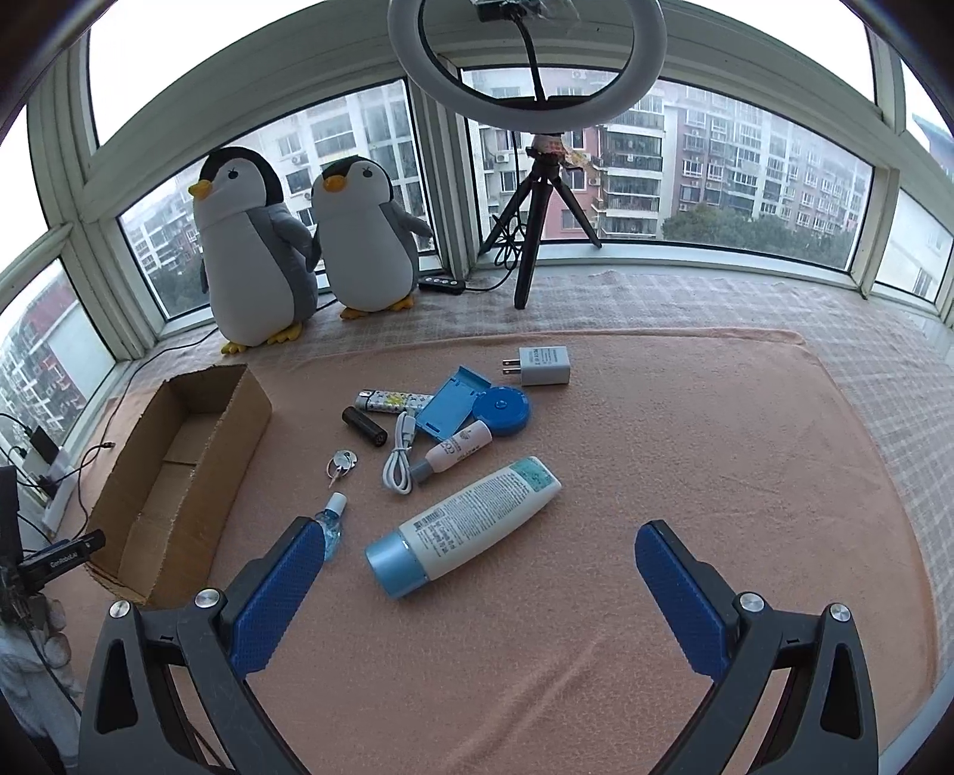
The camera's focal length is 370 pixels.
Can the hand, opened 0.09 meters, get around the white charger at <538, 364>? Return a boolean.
true
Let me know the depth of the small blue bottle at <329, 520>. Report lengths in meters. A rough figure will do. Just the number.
0.26
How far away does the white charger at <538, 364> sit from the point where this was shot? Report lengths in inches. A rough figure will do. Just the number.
13
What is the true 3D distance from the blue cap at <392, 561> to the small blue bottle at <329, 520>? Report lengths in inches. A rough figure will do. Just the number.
3
